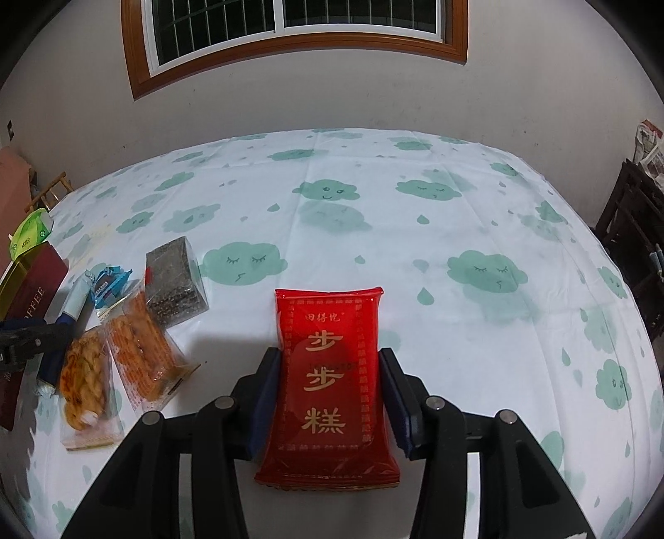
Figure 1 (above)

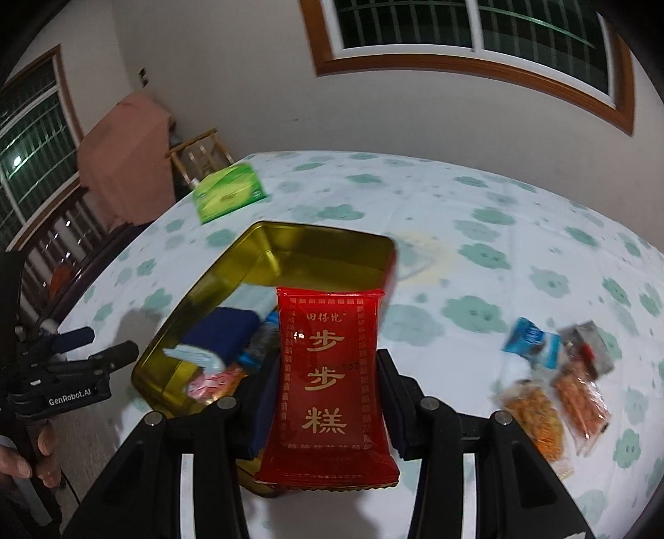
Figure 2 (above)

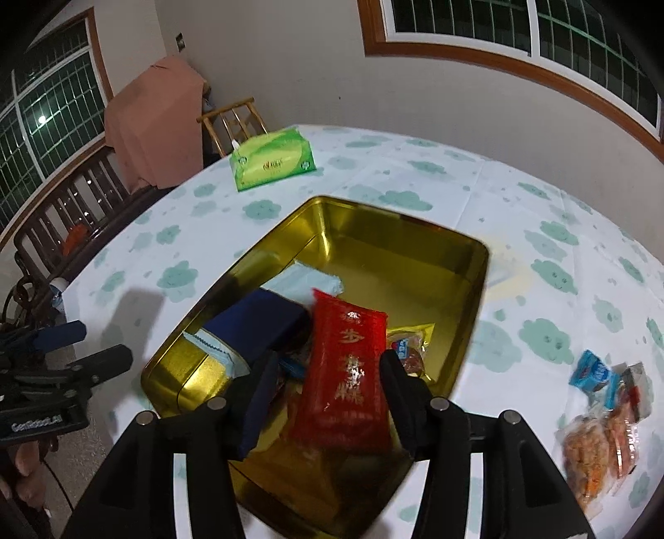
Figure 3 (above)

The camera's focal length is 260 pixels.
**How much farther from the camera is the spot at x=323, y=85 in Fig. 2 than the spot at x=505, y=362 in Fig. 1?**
0.841 m

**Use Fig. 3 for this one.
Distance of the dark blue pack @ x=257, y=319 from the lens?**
roughly 0.172 m

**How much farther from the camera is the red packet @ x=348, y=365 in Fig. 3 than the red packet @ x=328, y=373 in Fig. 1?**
0.031 m

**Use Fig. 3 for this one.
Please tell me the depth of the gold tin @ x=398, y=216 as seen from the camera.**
roughly 0.208 m

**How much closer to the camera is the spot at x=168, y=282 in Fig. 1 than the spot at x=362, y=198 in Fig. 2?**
0.250 m

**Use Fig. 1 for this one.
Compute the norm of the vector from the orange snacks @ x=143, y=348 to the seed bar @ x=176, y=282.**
roughly 0.045 m

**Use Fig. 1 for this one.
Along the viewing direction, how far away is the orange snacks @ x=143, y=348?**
roughly 0.115 m

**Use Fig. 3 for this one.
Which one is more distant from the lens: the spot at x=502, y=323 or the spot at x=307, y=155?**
the spot at x=307, y=155

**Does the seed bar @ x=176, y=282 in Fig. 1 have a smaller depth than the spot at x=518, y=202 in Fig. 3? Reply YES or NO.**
YES

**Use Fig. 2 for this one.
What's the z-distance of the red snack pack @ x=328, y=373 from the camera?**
roughly 0.109 m

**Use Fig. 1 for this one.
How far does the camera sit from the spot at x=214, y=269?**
roughly 0.175 m

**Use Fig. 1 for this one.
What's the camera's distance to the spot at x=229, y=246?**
roughly 0.191 m

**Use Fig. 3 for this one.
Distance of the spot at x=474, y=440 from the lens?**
roughly 0.060 m

